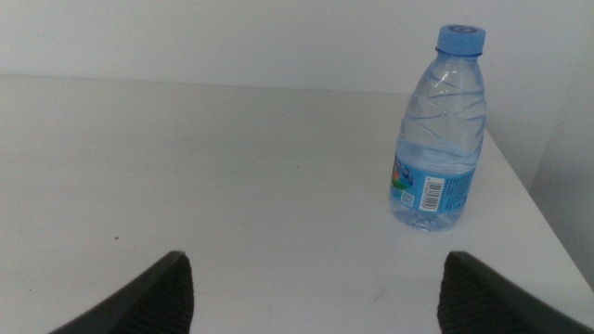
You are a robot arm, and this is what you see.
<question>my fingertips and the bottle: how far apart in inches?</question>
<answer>9.1</answer>
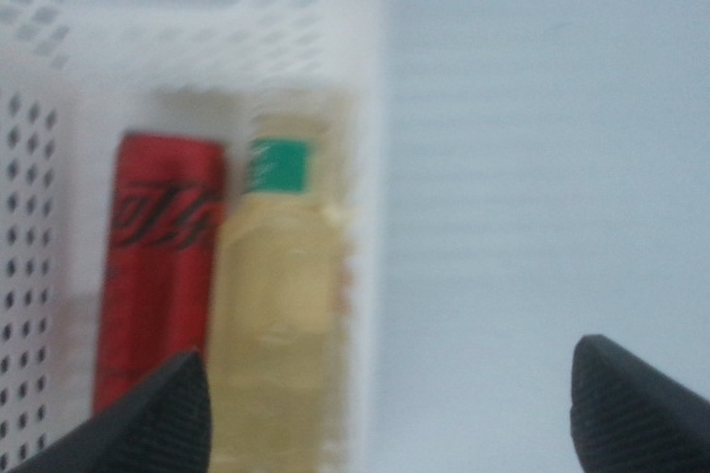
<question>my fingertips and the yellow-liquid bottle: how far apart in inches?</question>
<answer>7.4</answer>
